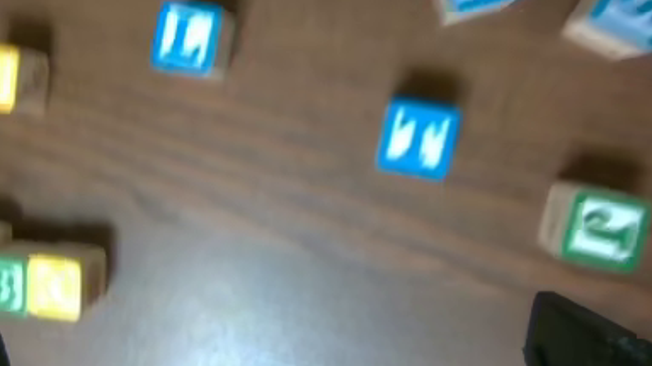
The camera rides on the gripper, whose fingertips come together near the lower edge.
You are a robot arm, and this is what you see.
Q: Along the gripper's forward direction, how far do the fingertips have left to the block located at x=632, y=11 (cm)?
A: Still 15.5 cm.
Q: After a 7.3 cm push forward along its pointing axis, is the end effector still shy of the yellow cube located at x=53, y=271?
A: Yes.
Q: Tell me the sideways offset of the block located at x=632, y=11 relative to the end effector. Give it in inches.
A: About 6.1 in right, I think.
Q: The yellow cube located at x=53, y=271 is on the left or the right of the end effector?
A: Left, judging by the image.
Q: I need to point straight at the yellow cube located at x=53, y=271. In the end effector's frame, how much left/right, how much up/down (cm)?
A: Move 10.4 cm left and 10.5 cm down.
